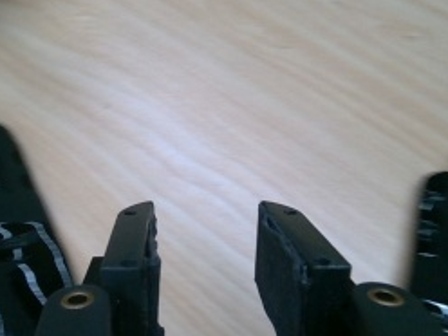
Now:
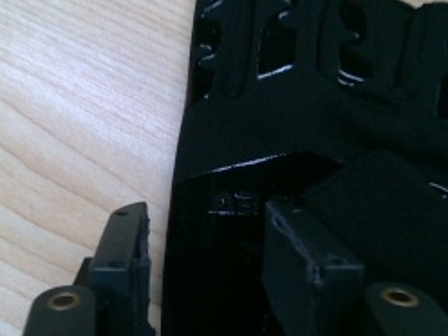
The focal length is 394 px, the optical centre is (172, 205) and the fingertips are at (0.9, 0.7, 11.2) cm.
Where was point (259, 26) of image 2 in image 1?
out of view
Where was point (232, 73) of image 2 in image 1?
[447, 244]
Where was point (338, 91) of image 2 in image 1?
out of view
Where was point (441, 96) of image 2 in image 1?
out of view
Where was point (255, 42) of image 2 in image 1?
out of view
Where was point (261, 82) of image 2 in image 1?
out of view
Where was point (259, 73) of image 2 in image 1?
out of view
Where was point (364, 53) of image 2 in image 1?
out of view
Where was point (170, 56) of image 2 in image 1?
[395, 219]
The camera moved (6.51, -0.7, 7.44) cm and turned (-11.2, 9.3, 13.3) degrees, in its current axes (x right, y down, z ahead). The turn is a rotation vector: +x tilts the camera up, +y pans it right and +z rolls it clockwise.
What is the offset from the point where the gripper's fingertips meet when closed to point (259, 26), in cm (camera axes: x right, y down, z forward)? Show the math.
Match in image 1: out of view, so can't triangulate
Depth by eye: about 10.9 cm
Right of the camera = (x - centre x) * depth / focal length = (259 - 172) * 10.9 / 394 = 2.4 cm
Down from the camera = (y - centre y) * depth / focal length = (26 - 205) * 10.9 / 394 = -5.0 cm
From the fingertips = (right, down, depth) - fingertips = (2.4, -5.0, 10.9) - (0.9, 0.7, 11.2) = (1.5, -5.7, -0.3) cm
Between the fingers? no
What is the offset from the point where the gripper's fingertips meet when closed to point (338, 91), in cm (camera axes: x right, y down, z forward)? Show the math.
Match in image 1: out of view, so can't triangulate
Depth by eye: about 10.3 cm
Right of the camera = (x - centre x) * depth / focal length = (338 - 172) * 10.3 / 394 = 4.3 cm
Down from the camera = (y - centre y) * depth / focal length = (91 - 205) * 10.3 / 394 = -3.0 cm
From the fingertips = (right, down, depth) - fingertips = (4.3, -3.0, 10.3) - (0.9, 0.7, 11.2) = (3.4, -3.7, -0.9) cm
Between the fingers? no
